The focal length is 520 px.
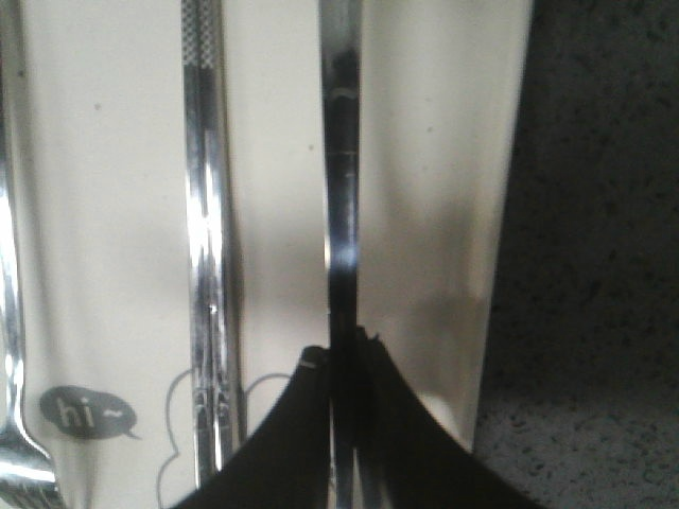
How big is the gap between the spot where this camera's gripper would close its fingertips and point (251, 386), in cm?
4.3

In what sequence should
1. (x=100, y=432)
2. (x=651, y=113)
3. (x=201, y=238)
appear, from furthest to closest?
(x=100, y=432), (x=201, y=238), (x=651, y=113)

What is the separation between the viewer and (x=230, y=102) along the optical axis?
129 millimetres

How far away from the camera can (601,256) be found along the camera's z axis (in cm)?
12.5

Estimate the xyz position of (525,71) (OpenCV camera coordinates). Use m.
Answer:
(0.042, -0.038, 0.117)

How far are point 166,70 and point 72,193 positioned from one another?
4.3cm

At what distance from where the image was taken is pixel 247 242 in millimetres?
138

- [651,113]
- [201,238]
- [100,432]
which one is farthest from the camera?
[100,432]

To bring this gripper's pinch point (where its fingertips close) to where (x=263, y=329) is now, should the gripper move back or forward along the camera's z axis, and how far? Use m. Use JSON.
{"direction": "forward", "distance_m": 0.027}

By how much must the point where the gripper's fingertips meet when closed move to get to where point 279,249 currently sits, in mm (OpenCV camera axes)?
(-18, -30, 20)

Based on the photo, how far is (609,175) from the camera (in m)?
0.12

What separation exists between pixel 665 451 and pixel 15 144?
0.19m

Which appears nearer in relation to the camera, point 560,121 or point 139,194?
point 560,121

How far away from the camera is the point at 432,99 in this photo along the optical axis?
12.0 centimetres

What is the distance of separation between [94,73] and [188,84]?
0.03 metres

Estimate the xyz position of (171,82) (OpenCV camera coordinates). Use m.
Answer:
(-0.041, -0.039, 0.129)

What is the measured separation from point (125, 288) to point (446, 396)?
0.304ft

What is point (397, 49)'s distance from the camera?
11.9 centimetres

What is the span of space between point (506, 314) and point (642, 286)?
31 millimetres

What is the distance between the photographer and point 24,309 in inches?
6.07

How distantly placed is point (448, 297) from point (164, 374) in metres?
0.08

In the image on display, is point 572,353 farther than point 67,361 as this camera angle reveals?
No

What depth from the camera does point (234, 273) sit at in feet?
0.46

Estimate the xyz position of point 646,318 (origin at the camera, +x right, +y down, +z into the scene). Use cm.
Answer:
(7.5, 1.8, 12.7)

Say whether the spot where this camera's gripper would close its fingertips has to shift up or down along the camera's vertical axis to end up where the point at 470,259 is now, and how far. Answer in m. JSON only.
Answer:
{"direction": "up", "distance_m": 0.028}

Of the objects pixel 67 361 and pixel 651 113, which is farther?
pixel 67 361

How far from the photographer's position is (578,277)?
127 millimetres
